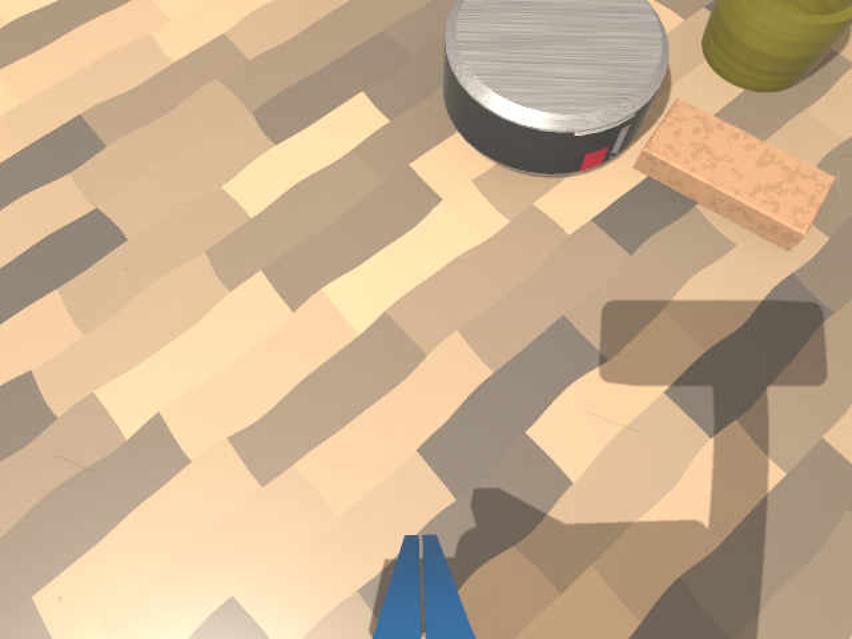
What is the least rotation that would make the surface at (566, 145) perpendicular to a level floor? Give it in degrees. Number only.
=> 0
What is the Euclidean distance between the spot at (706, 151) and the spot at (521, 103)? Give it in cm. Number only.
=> 7.7
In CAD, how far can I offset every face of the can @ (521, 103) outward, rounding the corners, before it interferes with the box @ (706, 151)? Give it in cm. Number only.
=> 0.6
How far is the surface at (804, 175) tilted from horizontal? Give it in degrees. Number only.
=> 0
